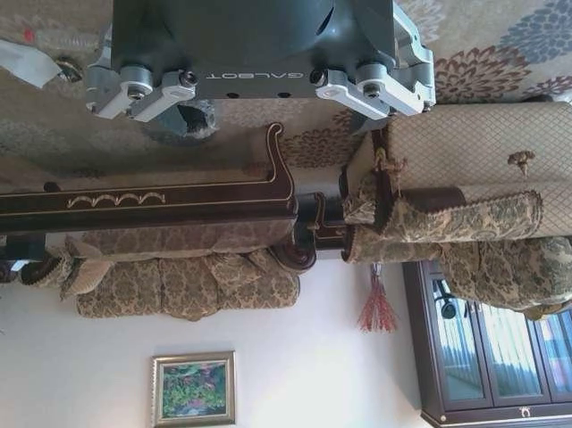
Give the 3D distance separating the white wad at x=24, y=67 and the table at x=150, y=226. about 2.5 feet
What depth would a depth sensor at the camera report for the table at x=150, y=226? about 5.3 feet
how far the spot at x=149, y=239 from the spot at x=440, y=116 about 5.2 feet
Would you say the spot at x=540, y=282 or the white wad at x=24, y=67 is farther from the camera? the spot at x=540, y=282
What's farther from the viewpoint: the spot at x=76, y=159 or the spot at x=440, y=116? the spot at x=76, y=159
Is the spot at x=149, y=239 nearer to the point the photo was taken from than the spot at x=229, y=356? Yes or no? yes
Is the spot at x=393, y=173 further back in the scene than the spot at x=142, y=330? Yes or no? no
